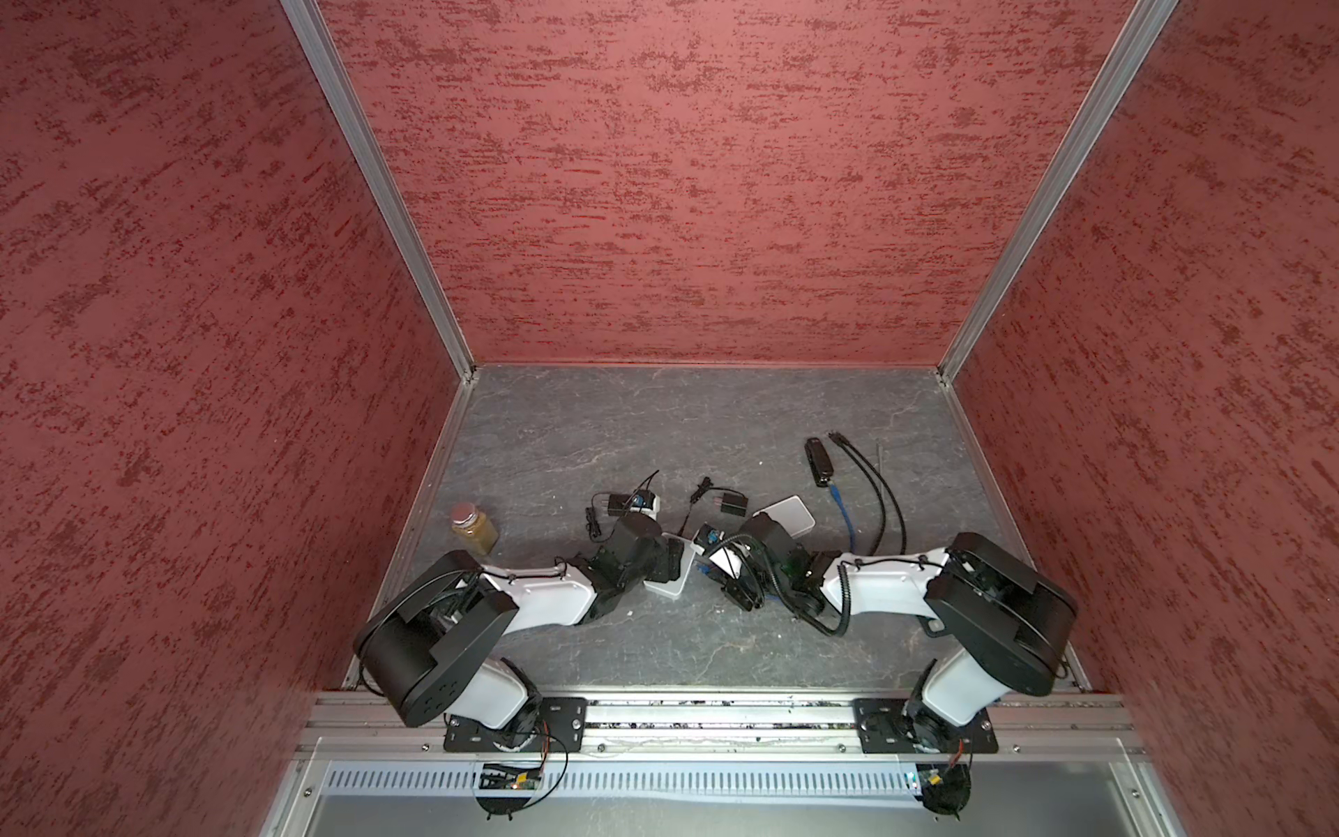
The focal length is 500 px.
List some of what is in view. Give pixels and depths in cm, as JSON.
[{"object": "spice jar with brown contents", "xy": [476, 528], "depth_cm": 86.6}]
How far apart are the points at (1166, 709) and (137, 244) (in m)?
1.382
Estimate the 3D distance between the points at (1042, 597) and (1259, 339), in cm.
44.8
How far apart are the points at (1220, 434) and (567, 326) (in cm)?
112.0
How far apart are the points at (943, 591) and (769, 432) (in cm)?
65.7
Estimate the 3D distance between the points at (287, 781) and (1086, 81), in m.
1.601
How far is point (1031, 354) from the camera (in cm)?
99.6
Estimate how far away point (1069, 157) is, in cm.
86.8
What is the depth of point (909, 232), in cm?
99.6
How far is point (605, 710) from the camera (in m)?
0.770
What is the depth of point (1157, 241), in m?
0.732
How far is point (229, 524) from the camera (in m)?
0.624
